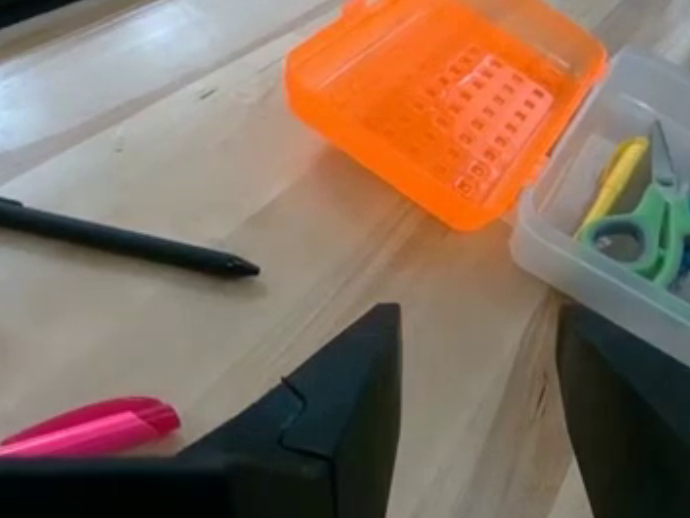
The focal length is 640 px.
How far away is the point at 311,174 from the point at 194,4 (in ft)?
0.528

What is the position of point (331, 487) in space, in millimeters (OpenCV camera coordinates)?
(-1, 22, 63)

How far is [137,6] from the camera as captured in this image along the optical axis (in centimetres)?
39.7

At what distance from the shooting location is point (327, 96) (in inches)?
12.18

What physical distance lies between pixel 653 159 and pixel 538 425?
0.671 feet

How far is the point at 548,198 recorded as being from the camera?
0.338 meters

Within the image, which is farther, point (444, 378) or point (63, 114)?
point (63, 114)

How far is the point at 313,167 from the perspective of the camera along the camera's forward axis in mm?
333

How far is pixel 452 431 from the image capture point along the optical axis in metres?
0.252

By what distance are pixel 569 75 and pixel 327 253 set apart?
23.9 cm

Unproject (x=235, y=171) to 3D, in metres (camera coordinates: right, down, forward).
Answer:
(-0.053, -0.044, 0.323)

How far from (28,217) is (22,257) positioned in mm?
17

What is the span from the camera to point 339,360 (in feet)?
0.275

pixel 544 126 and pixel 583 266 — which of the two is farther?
pixel 544 126

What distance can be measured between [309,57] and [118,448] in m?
0.199

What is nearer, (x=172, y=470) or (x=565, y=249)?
(x=172, y=470)

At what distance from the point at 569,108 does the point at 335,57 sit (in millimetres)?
147

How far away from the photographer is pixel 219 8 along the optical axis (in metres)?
0.411

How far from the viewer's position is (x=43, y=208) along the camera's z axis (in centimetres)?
29.0

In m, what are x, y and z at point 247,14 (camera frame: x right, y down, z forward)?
(-0.062, -0.158, 0.412)

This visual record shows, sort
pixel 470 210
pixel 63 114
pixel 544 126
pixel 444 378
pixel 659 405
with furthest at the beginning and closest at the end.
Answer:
pixel 544 126 → pixel 63 114 → pixel 470 210 → pixel 444 378 → pixel 659 405

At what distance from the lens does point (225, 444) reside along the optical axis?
6.5 cm

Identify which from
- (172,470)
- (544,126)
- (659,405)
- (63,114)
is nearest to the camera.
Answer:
(172,470)
